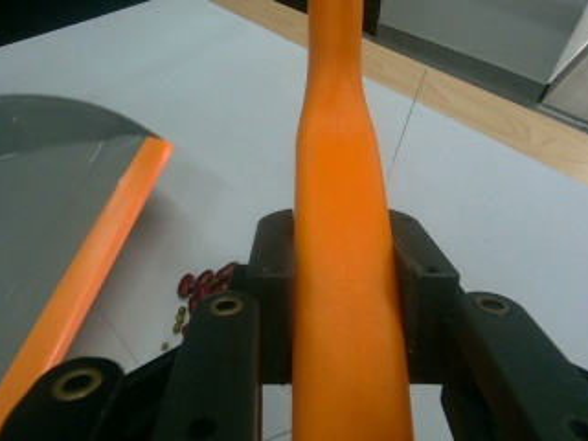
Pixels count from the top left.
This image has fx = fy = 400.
**In the actual world, the spot at pixel (331, 390) is how far from the spot at pixel (372, 313)?
1. 0.080 meters
2. 0.017 meters
3. 0.037 meters**
2.

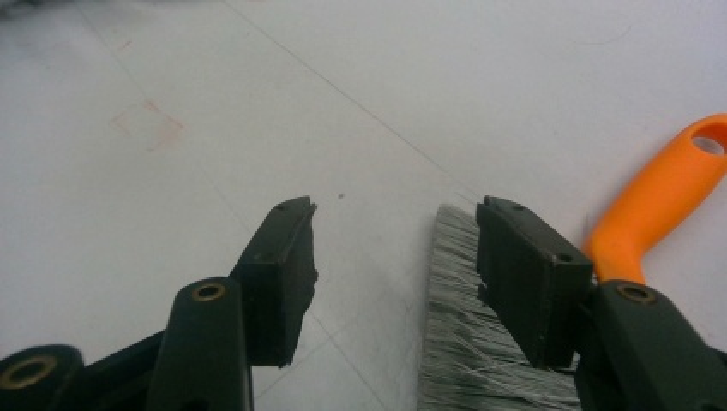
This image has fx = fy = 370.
**In the actual world, the spot at pixel (234, 322) is how far from the spot at pixel (119, 206)?
1. 0.165 meters
2. 0.092 meters**
1.

